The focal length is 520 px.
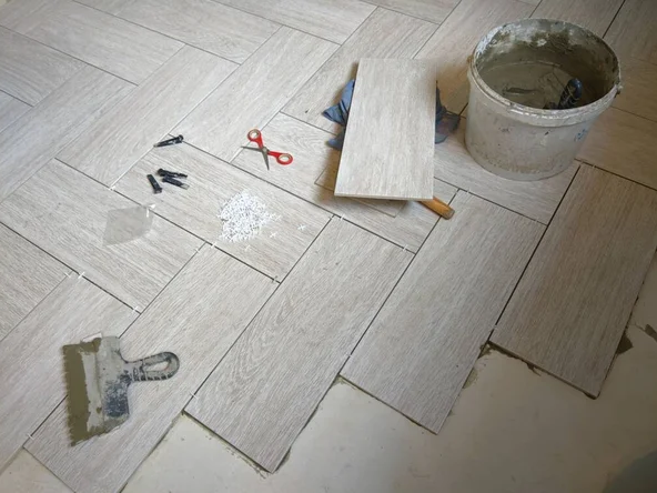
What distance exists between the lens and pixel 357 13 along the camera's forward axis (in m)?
1.77

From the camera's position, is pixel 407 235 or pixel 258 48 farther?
pixel 258 48

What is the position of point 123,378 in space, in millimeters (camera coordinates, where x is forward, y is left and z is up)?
(1110, 441, -283)

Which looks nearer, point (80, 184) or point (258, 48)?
point (80, 184)

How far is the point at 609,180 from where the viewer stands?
1.33 m

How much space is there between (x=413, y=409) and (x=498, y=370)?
0.20 meters

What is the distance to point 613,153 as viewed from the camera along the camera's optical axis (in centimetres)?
138

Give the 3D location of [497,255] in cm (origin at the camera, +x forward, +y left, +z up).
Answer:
(123, -40, -2)

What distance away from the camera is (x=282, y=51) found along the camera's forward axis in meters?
1.68

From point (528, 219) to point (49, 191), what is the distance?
1283 millimetres

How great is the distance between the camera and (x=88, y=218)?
1.37 metres

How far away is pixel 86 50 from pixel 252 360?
1288mm

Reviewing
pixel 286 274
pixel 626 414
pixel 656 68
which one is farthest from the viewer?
pixel 656 68

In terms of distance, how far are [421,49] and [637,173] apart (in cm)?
74

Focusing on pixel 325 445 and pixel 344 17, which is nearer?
pixel 325 445

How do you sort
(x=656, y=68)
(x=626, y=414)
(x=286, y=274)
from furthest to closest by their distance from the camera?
1. (x=656, y=68)
2. (x=286, y=274)
3. (x=626, y=414)

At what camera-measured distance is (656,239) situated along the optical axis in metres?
1.23

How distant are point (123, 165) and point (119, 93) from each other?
32 cm

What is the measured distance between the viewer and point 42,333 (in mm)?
1197

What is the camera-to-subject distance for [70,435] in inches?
42.2

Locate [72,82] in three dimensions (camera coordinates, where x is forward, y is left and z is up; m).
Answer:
(1.67, 0.83, 0.53)

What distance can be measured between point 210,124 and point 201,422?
0.86 metres

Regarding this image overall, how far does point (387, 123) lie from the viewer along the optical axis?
1385mm
